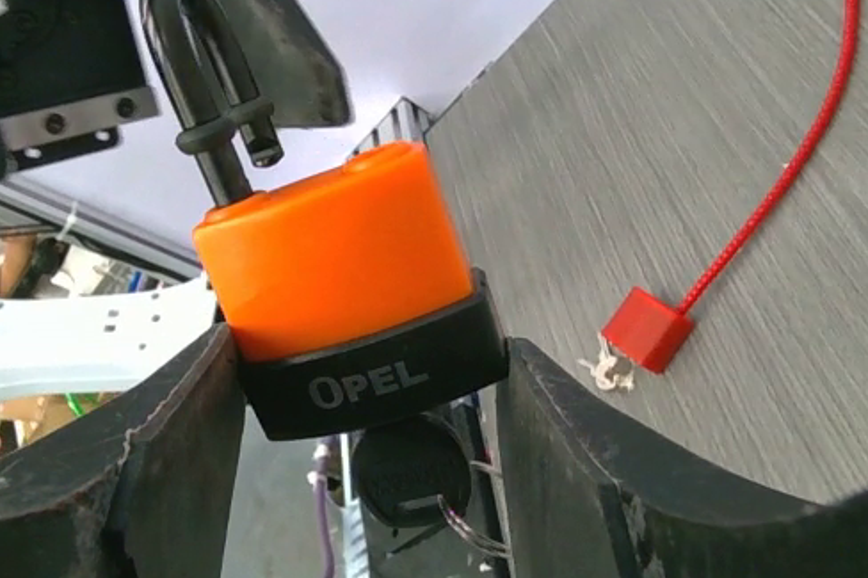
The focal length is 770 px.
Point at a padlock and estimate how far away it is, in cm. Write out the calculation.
Pixel: (349, 289)
Opposite edges: (205, 217), (421, 145)
Size in pixels = sqrt((421 - 205)^2 + (217 - 145)^2) = 228 px
Physical size: about 3.7 cm
Depth = focal length * physical size / size in pixels = 770 * 3.7 / 228 = 12.5 cm
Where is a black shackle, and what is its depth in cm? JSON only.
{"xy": [203, 70], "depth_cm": 13.0}
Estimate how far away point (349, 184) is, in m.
0.121
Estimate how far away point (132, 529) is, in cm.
7.2
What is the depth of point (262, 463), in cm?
67.2
